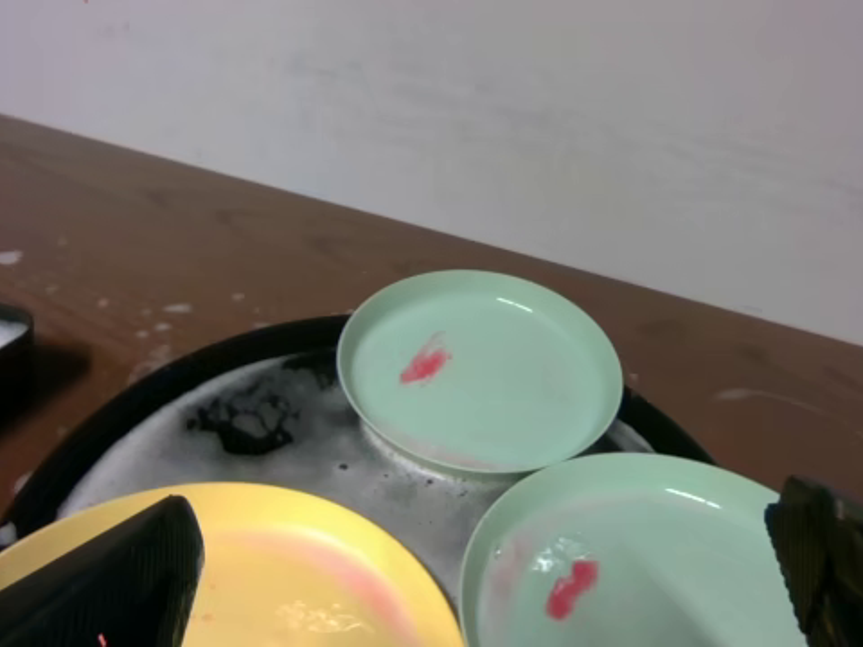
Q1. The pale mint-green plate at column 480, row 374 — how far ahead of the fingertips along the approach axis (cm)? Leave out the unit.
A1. 28.3

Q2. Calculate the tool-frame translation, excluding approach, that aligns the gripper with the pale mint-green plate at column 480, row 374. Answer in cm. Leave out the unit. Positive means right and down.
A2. 0.6, 13.2

